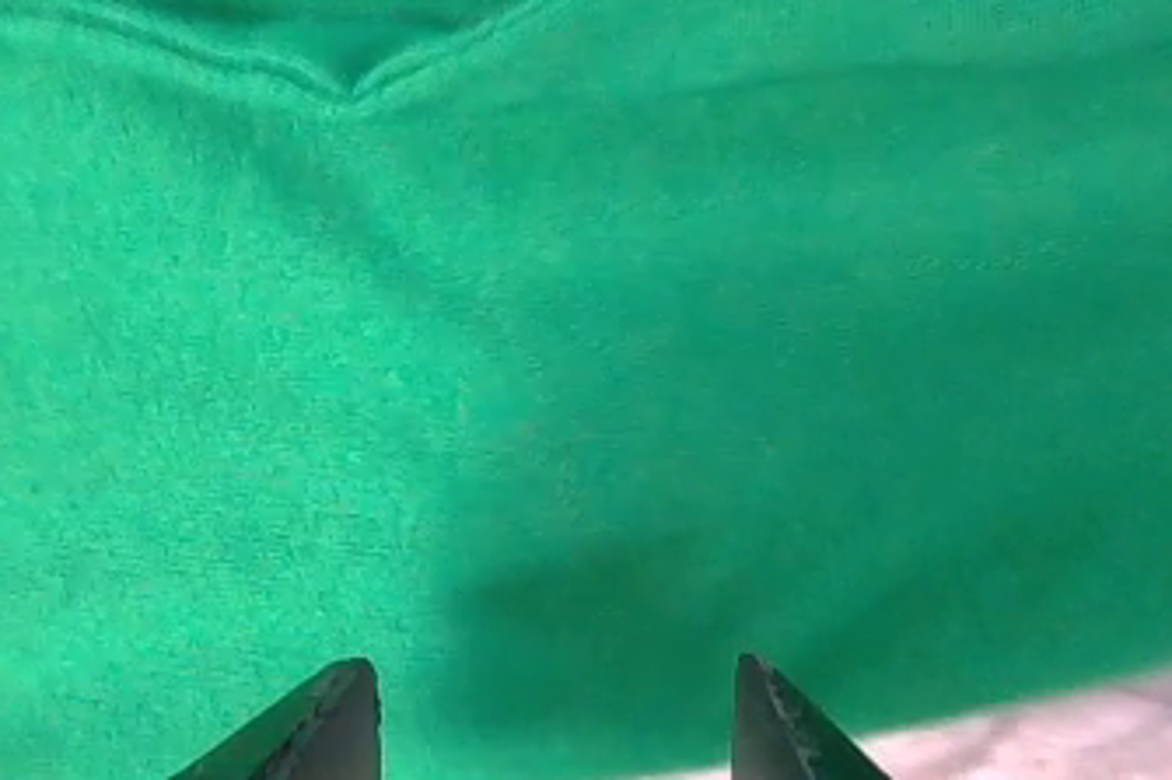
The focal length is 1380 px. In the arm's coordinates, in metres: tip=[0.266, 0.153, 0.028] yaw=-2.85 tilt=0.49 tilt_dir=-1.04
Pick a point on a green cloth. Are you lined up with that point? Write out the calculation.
Green cloth: pixel (138, 204)
Going straight down, the gripper lands at: (576, 617)
Error right in the picture ~ -0.048 m
Error up in the picture ~ 0.049 m
Picture right, in the arm's axes = (cos(yaw), sin(yaw)) = (cos(-2.85), sin(-2.85)) = (-0.958, -0.287)
Picture up, in the arm's axes = (-sin(yaw), cos(yaw)) = (0.287, -0.958)
Move = error right * picture right + error up * picture up = -0.048 * (-0.958, -0.287) + 0.049 * (0.287, -0.958) = (0.060, -0.033) m
Goal = tip + move = (0.266, 0.153) + (0.060, -0.033) = (0.326, 0.120) m
Length of the move = sqrt(0.060**2 + (-0.033)**2) = 0.068 m
Lined up (within 0.02 m)? 0.068 >= 0.02, so no
